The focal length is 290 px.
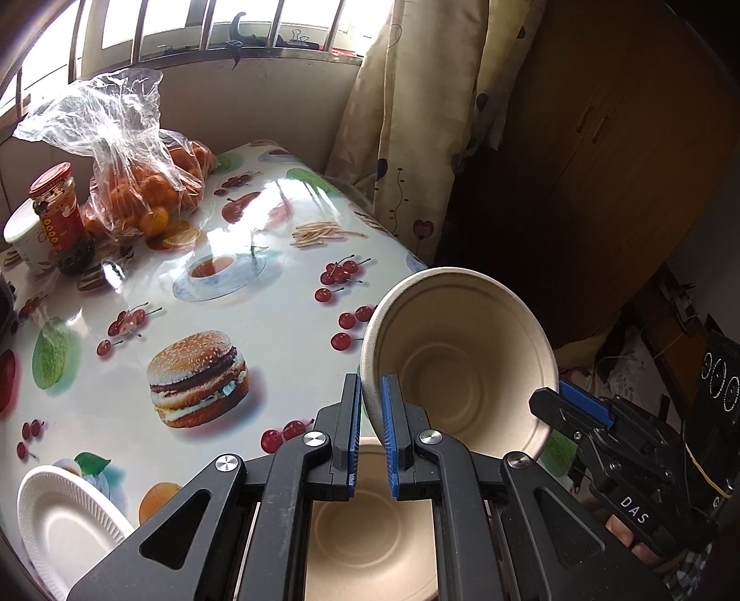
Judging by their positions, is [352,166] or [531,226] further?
[531,226]

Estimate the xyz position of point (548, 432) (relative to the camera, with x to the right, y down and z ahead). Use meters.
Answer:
(0.108, 0.073, 0.134)

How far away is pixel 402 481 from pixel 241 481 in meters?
0.044

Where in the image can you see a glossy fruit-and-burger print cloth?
(259, 324)

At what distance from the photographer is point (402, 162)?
1.529 ft

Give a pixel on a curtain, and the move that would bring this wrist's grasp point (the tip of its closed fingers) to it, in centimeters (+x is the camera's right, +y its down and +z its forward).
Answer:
(407,116), offset (6.9, -37.2, 27.7)

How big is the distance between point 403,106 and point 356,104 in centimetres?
20.0

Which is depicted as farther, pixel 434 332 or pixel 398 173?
pixel 398 173

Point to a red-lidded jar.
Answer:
(58,213)

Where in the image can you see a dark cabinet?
(601,162)

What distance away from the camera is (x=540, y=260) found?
2.510 feet

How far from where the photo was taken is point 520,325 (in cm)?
16.8

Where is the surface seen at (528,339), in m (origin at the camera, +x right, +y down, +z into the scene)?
(0.105, 0.019, 0.165)

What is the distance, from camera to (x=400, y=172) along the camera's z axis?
0.477 metres

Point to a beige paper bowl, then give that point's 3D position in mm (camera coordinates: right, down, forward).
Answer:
[467,361], at (69, 35, 187)

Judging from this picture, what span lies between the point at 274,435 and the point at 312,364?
74 millimetres

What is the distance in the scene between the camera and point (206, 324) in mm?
240

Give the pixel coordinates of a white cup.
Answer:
[23, 236]

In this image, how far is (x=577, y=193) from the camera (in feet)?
1.971

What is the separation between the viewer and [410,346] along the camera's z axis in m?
0.175

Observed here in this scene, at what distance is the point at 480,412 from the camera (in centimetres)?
17.6

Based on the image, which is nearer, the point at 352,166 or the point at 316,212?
the point at 316,212

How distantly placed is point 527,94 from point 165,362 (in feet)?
3.447
